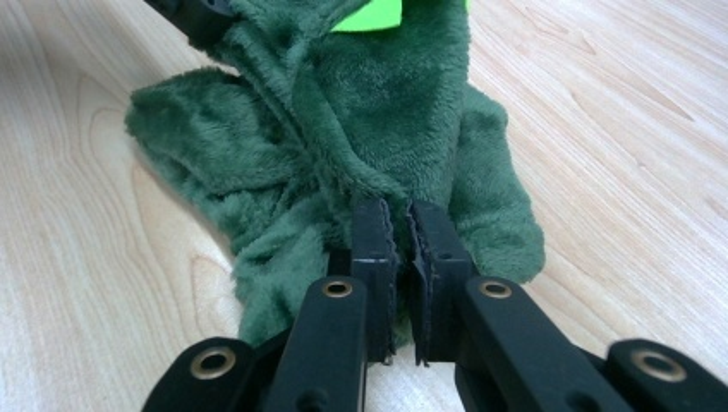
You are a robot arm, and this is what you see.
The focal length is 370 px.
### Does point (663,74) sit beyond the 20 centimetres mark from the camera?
yes

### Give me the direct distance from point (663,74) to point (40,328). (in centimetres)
~36 centimetres

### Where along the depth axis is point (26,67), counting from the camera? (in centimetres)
Roughly 19 centimetres from the viewpoint.

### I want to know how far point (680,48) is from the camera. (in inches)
It's about 11 inches away.

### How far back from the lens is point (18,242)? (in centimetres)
It's about 14 centimetres away.

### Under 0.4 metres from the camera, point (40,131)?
yes

